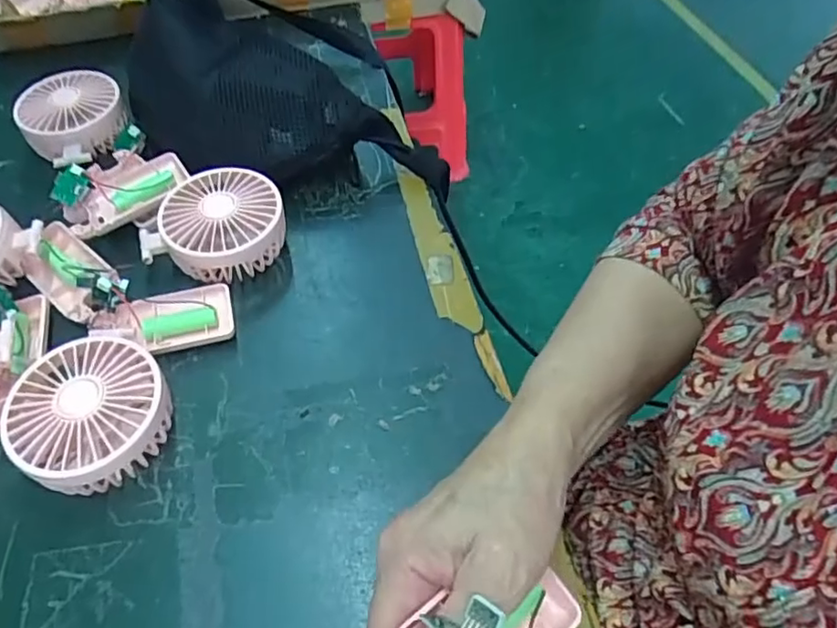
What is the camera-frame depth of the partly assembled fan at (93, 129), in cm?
50.3
